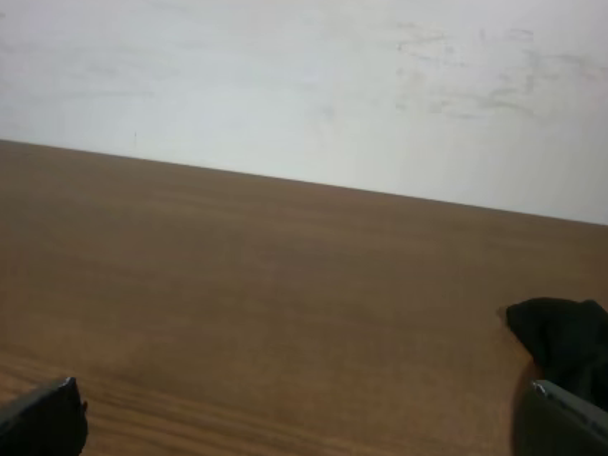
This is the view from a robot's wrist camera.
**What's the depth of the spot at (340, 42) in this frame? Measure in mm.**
It's roughly 551 mm from the lens.

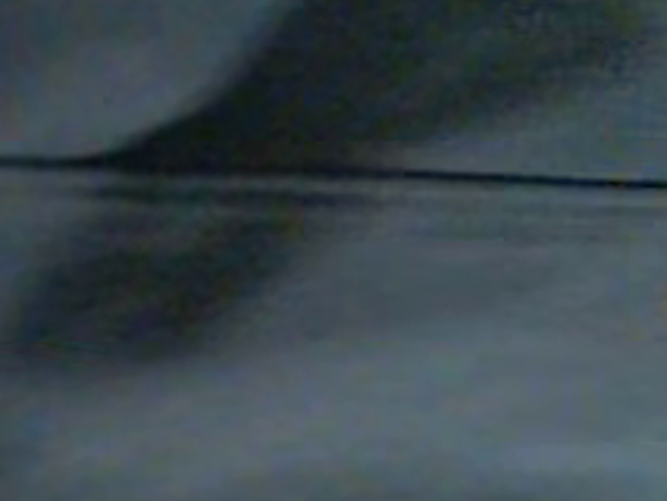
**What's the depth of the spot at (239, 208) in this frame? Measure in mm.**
It's roughly 150 mm from the lens.

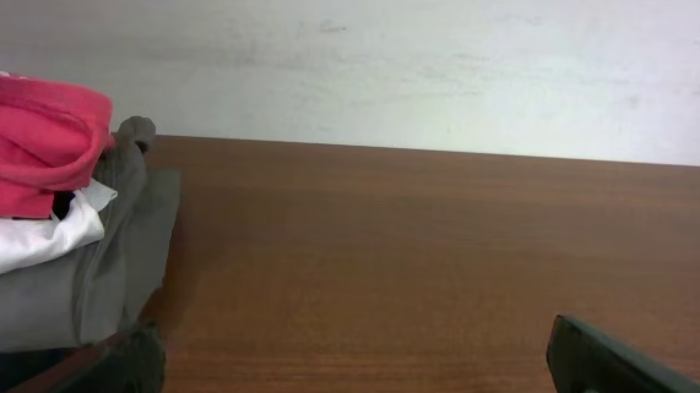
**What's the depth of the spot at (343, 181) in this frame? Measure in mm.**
It's roughly 523 mm from the lens.

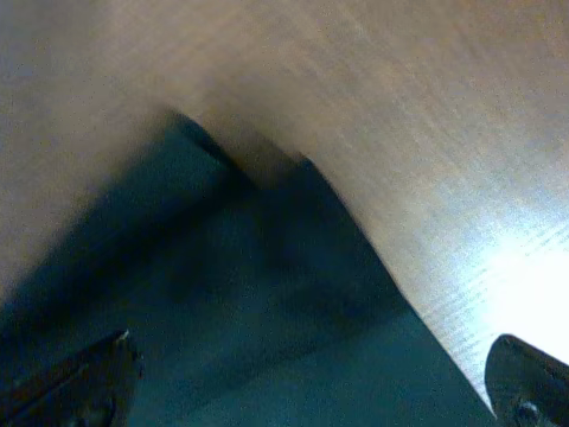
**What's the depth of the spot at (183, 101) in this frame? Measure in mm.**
It's roughly 138 mm from the lens.

